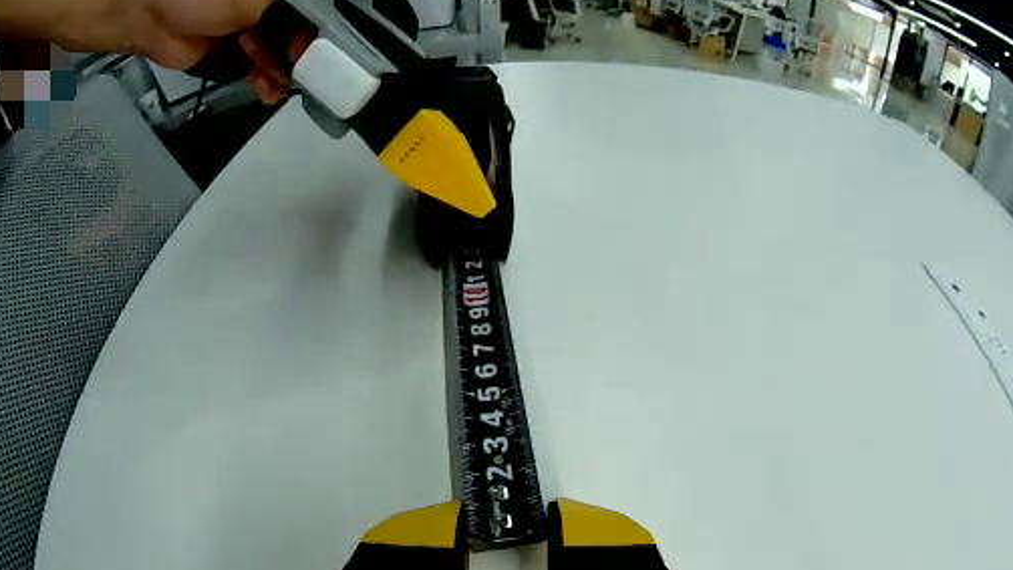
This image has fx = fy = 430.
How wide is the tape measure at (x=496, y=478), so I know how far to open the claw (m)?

0.024 meters

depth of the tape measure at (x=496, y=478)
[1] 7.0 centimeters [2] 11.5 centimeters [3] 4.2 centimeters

[2] 11.5 centimeters

